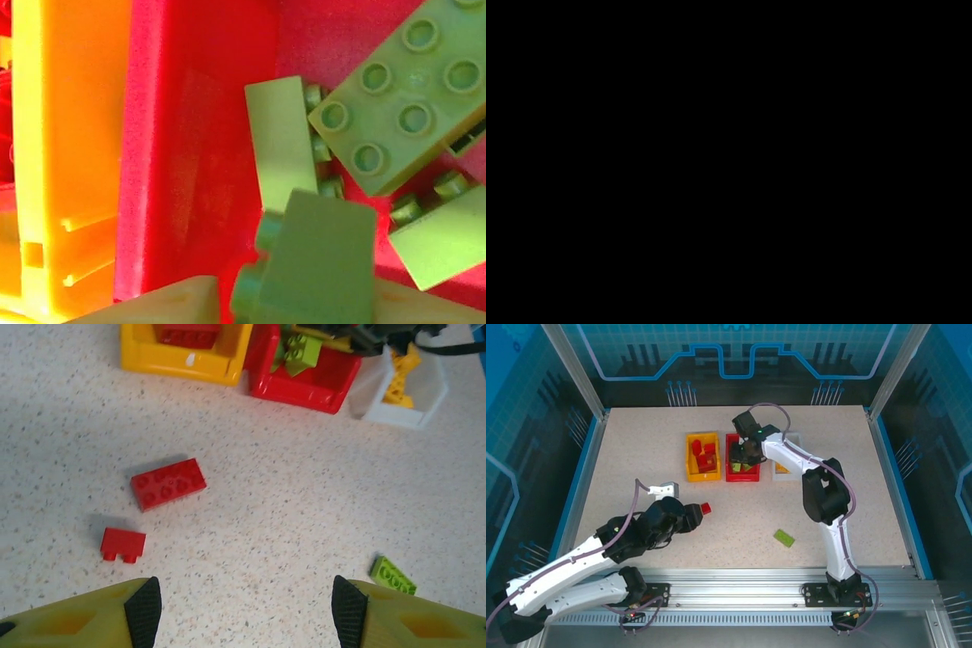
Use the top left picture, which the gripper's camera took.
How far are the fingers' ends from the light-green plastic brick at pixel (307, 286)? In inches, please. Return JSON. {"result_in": 1.0}
